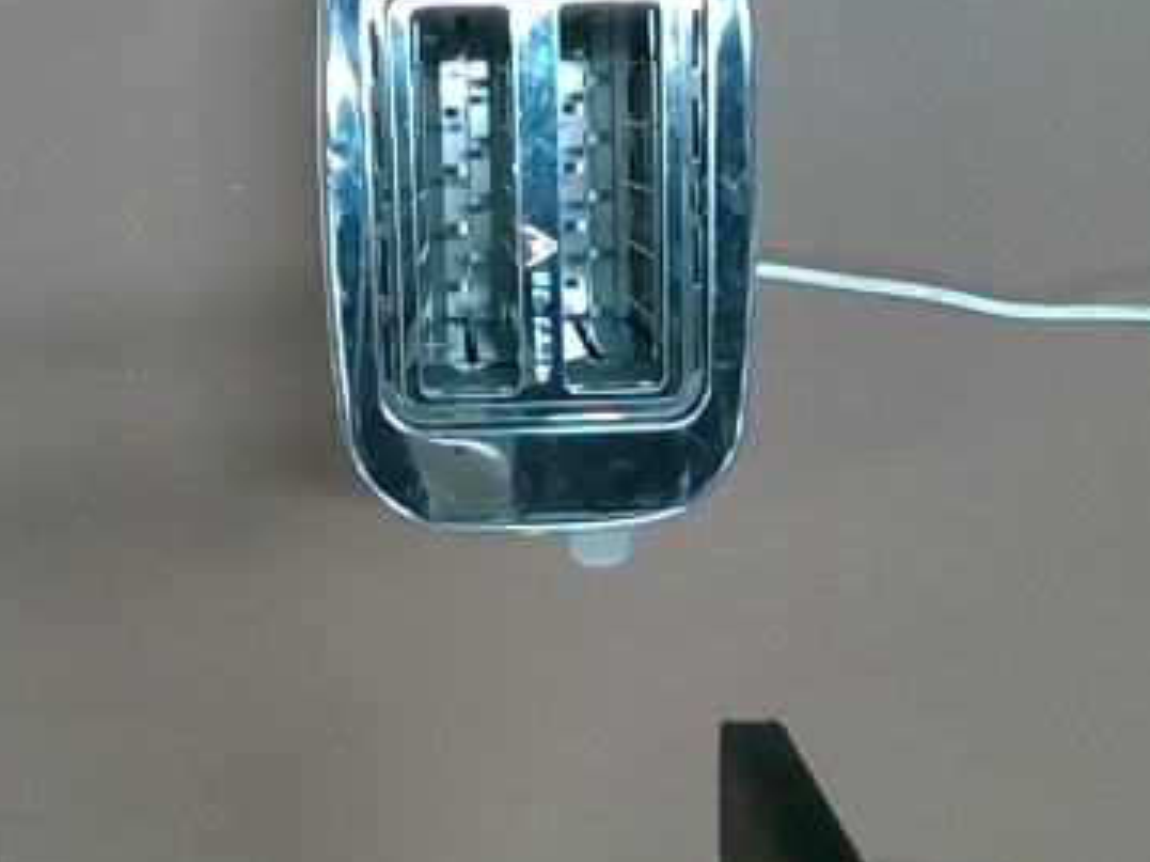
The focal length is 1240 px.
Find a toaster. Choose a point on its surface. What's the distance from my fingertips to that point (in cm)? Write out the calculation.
Where the fingertips would meet: at (355, 748), depth ≈ 16.4 cm
Toaster: at (536, 181), depth ≈ 45.6 cm
Forward = object depth − fingertip depth = 45.6 − 16.4 = 29.2 cm
Right of the fingertips ≈ 4.7 cm
Down from the fingertips ≈ -10.2 cm
Distance = √(forward² + right² + down²) = √(29.2² + 4.7² + (-10.2)²) = 31.3 cm
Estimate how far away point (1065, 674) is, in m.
0.655
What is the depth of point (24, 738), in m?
0.673
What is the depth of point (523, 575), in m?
0.653
